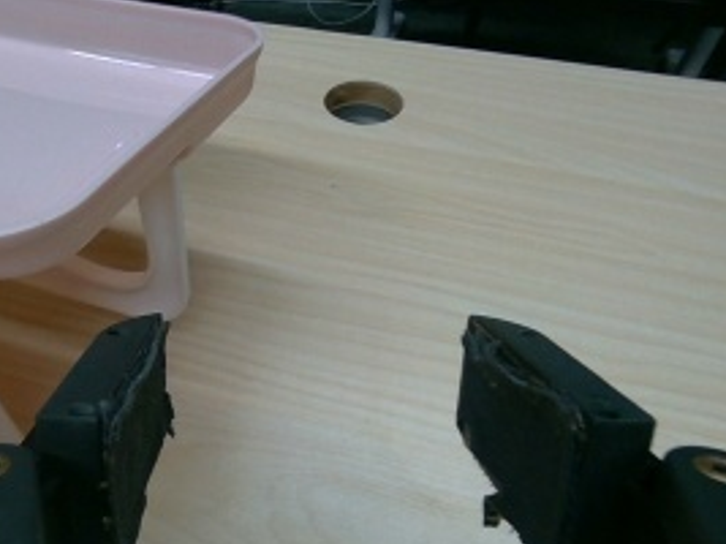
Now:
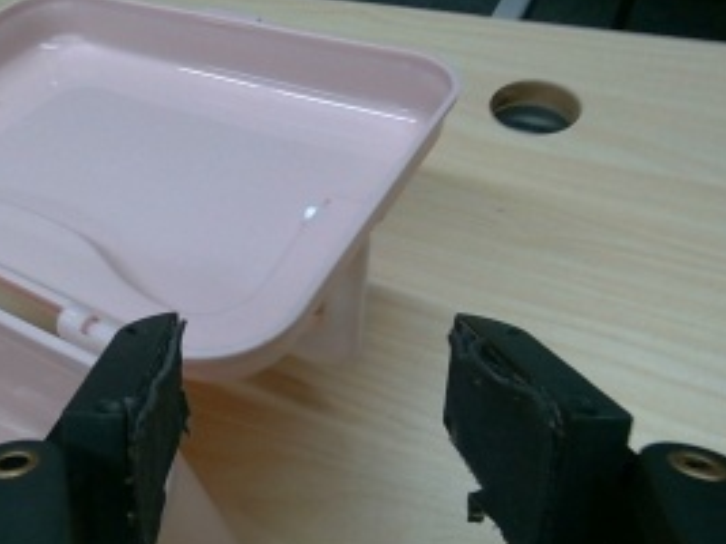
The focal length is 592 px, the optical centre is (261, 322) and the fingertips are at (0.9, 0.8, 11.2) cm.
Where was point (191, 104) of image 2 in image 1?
[17, 71]
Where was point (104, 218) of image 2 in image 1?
out of view
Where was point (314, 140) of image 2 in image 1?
[136, 97]
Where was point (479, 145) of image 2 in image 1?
[315, 134]
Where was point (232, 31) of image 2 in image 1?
[57, 2]
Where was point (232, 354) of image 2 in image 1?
out of view
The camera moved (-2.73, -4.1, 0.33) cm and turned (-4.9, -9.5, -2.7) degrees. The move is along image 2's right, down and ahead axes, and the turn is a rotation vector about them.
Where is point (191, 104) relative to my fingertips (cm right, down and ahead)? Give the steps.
Same point in image 1: (17, 71)
Lens distortion: small
Without the rotation = (17, 71) rotated by (4.9, 9.5, 2.7) degrees = (131, 15)
Parallax in y = 15 - 104 = -89 px
Pixels from centre = 15 - 322 = -307 px
Depth = (focal length * move down - pixels from centre * move ahead) / parallax = (592 * (-4.1) - (-307) * 0.33) / (-89) = (-2427.2 - (-101.31)) / (-89) = -2325.89 / (-89) = 26.1 cm
Right of the camera = (x - centre x) * depth / focal length = (191 - 261) * 26.1 / 592 = -3.1 cm
Down from the camera = (y - centre y) * depth / focal length = (104 - 322) * 26.1 / 592 = -9.6 cm
Offset = (right, down, depth) - fingertips = (-3.1, -9.6, 26.1) - (0.9, 0.8, 11.2) = (-4.0, -10.4, 14.9) cm
Between the fingers? no
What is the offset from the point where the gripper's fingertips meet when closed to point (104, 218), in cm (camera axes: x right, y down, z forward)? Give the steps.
Same point in image 1: out of view, so can't triangulate
Estimated depth: about 21.7 cm
Right of the camera = (x - centre x) * depth / focal length = (104 - 261) * 21.7 / 592 = -5.8 cm
Down from the camera = (y - centre y) * depth / focal length = (218 - 322) * 21.7 / 592 = -3.8 cm
Offset = (right, down, depth) - fingertips = (-5.8, -3.8, 21.7) - (0.9, 0.8, 11.2) = (-6.7, -4.6, 10.5) cm
Between the fingers? no
